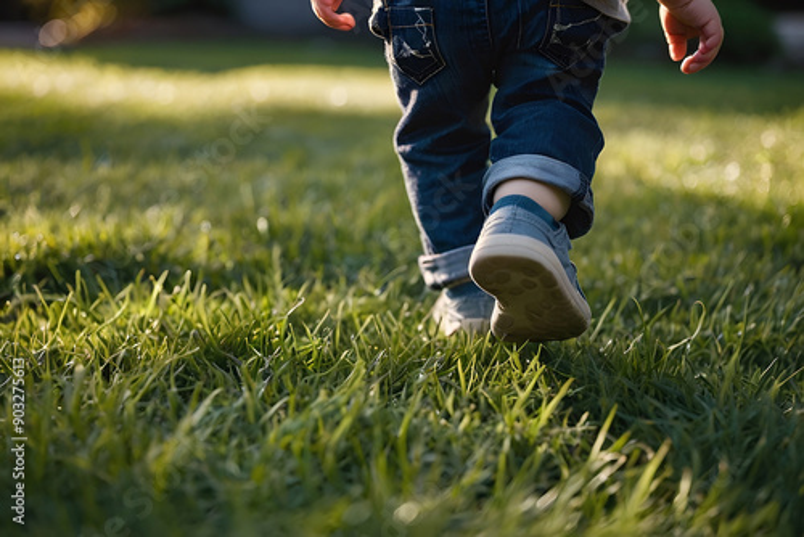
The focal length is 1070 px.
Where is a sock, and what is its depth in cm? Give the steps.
Position in the image: (526, 206)
Endpoints: (499, 200), (557, 222)
Apparent size = √((557 − 499)² + (222 − 200)²) = 62 px
True size ≈ 5.2 cm
Distance = focal length × true size ÷ apparent size = 1070 × 5.2 ÷ 62 = 89.7 cm
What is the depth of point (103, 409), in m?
0.822
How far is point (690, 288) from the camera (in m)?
1.180
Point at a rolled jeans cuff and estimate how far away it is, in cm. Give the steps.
Position in the image: (549, 177)
Endpoints: (492, 164), (594, 204)
Apparent size = √((594 − 492)² + (204 − 164)²) = 110 px
True size ≈ 9.3 cm
Distance = focal length × true size ÷ apparent size = 1070 × 9.3 ÷ 110 = 90.5 cm
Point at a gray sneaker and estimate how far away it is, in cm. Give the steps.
Position in the image: (529, 274)
Endpoints: (500, 200), (553, 340)
Apparent size = √((553 − 500)² + (340 − 200)²) = 150 px
True size ≈ 12.0 cm
Distance = focal length × true size ÷ apparent size = 1070 × 12.0 ÷ 150 = 85.6 cm
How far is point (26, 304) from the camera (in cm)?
106.8
